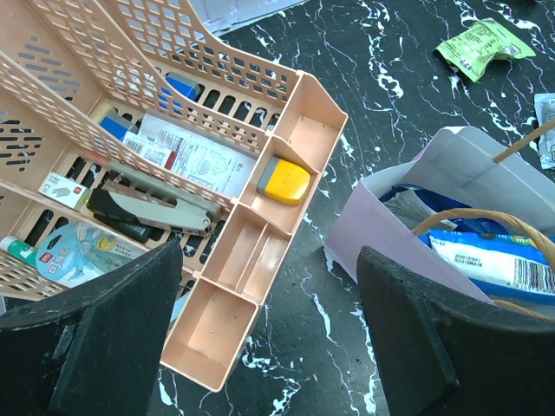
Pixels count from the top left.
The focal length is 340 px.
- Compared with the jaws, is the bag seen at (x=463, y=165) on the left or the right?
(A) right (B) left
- A
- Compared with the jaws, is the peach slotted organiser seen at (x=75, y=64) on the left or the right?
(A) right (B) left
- B
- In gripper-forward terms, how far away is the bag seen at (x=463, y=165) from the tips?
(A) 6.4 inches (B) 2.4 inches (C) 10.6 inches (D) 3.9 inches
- D
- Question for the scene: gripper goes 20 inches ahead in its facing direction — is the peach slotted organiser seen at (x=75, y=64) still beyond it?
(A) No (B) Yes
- A
